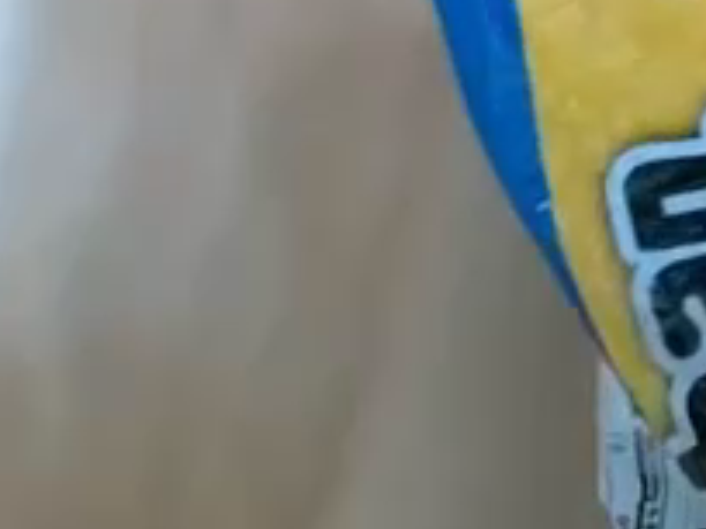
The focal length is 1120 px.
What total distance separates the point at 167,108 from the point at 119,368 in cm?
2.8

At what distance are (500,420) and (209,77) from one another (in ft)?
0.163

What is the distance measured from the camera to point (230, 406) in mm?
131

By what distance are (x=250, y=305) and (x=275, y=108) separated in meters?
0.022

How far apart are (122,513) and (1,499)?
1.2 cm

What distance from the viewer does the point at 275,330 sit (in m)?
0.131

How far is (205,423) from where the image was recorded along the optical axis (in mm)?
131

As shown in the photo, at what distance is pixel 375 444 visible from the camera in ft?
0.435

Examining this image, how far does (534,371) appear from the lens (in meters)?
0.133

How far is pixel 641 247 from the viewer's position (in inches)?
3.56

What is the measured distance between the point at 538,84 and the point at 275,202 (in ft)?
0.147

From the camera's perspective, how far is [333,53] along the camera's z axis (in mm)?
131

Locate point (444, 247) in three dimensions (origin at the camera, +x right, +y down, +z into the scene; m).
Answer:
(0.011, -0.002, 0.132)

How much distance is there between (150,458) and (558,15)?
0.068 m

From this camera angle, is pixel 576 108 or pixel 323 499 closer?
pixel 576 108

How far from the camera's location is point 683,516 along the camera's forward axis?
92mm

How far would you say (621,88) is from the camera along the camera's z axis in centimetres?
9.2

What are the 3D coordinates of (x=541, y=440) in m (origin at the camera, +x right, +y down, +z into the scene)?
(0.022, 0.021, 0.134)

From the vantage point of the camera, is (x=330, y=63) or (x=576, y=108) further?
(x=330, y=63)

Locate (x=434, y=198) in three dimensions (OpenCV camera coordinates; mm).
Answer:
(10, -7, 132)
